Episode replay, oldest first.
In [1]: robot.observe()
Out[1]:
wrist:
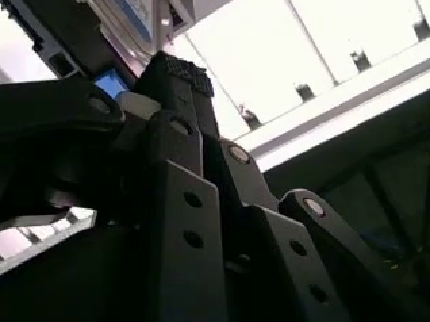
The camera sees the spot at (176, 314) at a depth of 7 centimeters.
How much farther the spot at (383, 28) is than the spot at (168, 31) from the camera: 9 centimeters.
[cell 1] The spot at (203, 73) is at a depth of 16 centimeters.
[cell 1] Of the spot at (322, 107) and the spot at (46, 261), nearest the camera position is the spot at (46, 261).
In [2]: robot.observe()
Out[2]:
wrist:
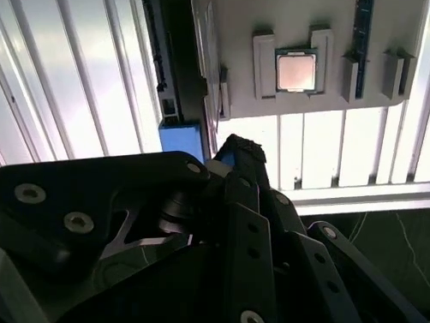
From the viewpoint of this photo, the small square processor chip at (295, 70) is 29 centimeters away.
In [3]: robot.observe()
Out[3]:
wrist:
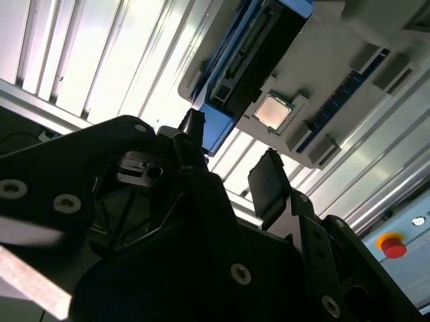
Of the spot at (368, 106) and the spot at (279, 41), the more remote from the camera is the spot at (368, 106).
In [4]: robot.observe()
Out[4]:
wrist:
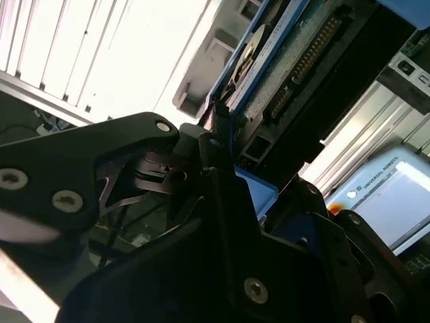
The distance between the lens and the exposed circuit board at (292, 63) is 11 centimeters.
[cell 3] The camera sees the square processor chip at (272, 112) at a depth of 31 centimeters.
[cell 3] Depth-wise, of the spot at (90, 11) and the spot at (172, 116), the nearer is the spot at (90, 11).
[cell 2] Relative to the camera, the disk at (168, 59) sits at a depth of 16 centimeters.
